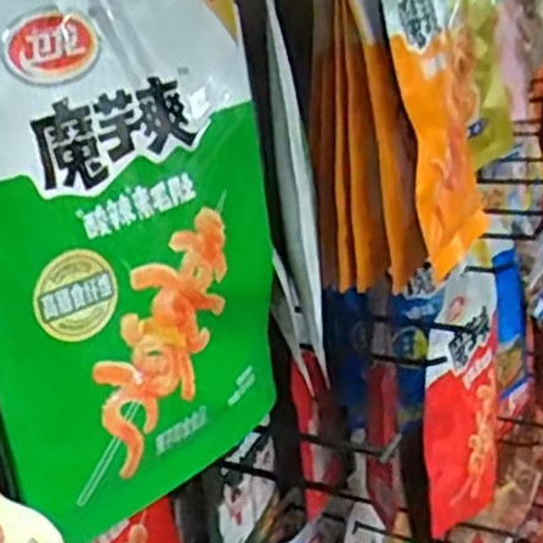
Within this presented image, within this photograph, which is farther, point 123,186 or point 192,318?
point 192,318

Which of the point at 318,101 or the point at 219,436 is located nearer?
the point at 219,436

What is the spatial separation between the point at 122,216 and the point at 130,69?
0.06 m

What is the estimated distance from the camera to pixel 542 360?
1.29m

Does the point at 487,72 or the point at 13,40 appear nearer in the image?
the point at 13,40

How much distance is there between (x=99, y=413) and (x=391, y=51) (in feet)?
1.02

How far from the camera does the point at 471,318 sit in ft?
2.70

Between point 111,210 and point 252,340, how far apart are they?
126mm

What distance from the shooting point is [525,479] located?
129.9 centimetres

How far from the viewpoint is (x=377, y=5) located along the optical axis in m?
0.54

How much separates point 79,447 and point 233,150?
160 mm

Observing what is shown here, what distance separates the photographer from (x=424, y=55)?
0.58 meters

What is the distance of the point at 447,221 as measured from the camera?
0.61 m

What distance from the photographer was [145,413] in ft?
1.26

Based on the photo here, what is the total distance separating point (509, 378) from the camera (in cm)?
103.6

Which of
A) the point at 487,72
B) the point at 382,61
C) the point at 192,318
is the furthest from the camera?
the point at 487,72

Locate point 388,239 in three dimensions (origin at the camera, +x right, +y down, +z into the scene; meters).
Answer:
(0.080, -0.021, 0.586)

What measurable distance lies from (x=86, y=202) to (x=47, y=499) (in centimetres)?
13.0

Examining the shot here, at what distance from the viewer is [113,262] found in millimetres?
360

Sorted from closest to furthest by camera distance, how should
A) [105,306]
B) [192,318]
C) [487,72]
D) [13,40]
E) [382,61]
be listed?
[13,40]
[105,306]
[192,318]
[382,61]
[487,72]

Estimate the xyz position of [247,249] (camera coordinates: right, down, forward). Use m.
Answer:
(-0.013, -0.011, 0.433)

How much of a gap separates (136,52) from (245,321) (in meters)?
0.15

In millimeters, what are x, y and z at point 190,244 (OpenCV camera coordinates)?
(-38, -12, 392)
